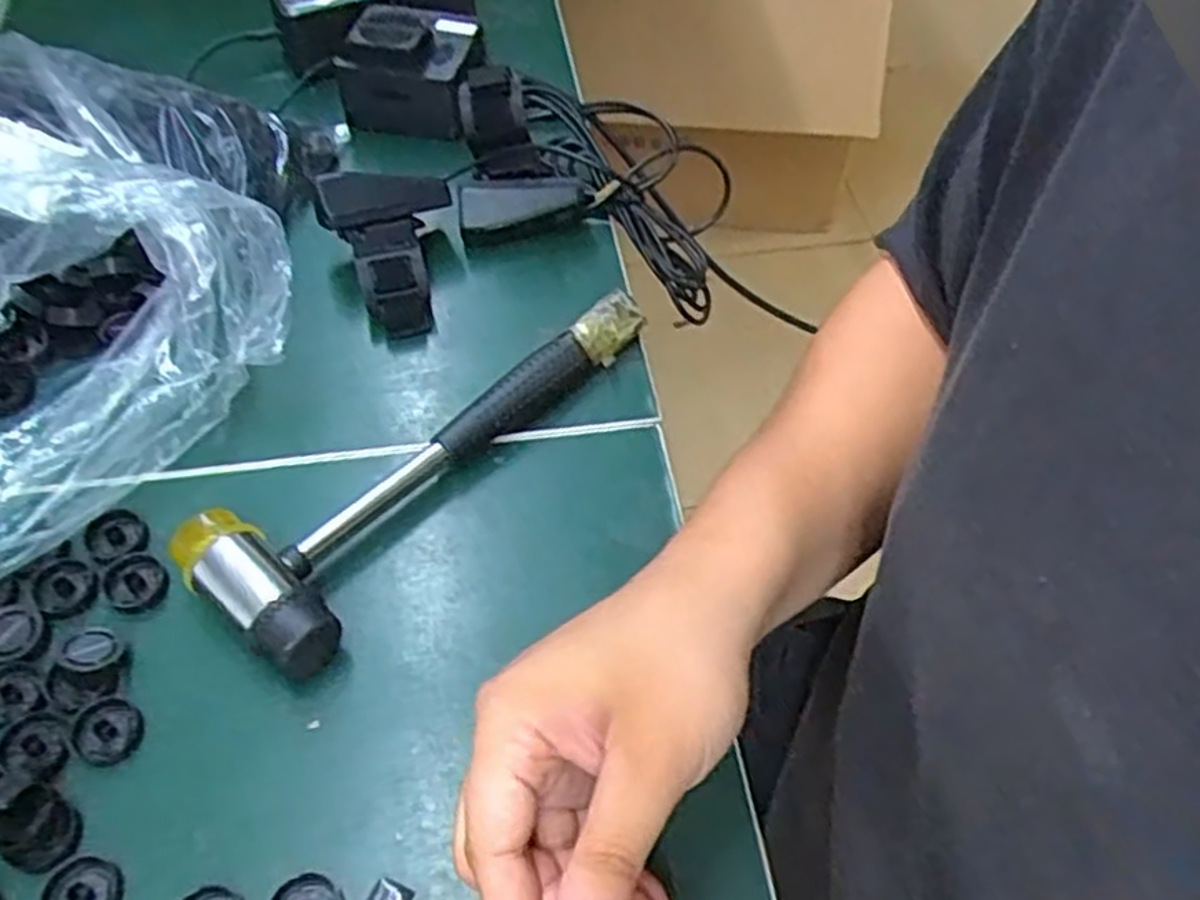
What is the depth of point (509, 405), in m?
0.415
